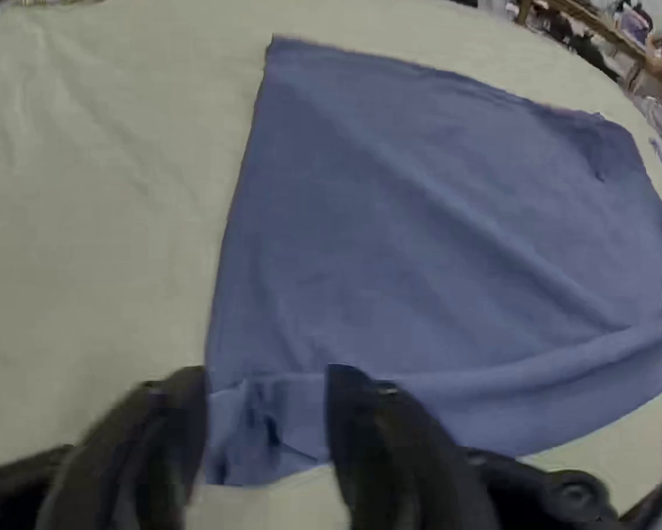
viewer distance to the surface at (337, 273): 205 mm.
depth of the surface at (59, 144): 202 mm.
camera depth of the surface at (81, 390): 135 mm.
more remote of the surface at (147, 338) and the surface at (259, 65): The surface at (259, 65).
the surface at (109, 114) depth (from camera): 228 mm.
